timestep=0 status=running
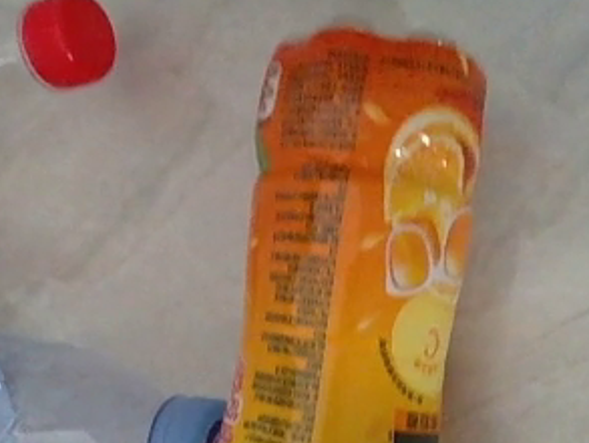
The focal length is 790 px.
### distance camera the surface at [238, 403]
19.9 cm

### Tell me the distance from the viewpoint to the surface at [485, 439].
22.5 cm

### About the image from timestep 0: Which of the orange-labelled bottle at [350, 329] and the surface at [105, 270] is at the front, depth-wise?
the orange-labelled bottle at [350, 329]

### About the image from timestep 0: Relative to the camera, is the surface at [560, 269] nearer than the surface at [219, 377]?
yes

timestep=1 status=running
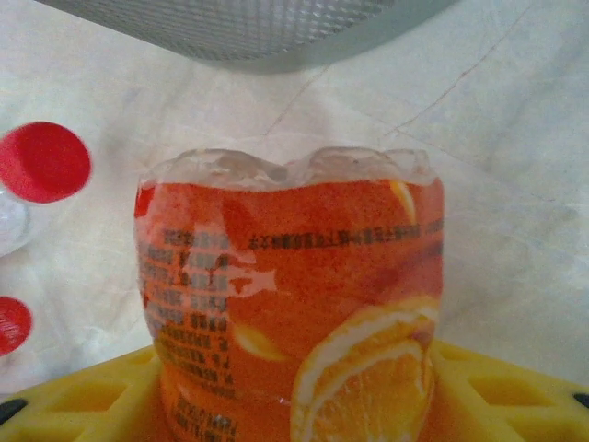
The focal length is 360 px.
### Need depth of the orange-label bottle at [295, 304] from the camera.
5.5 cm

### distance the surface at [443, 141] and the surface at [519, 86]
2.2 cm

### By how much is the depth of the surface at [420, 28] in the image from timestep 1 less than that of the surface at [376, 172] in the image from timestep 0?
8.9 cm

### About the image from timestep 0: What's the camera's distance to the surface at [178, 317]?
28.0 cm

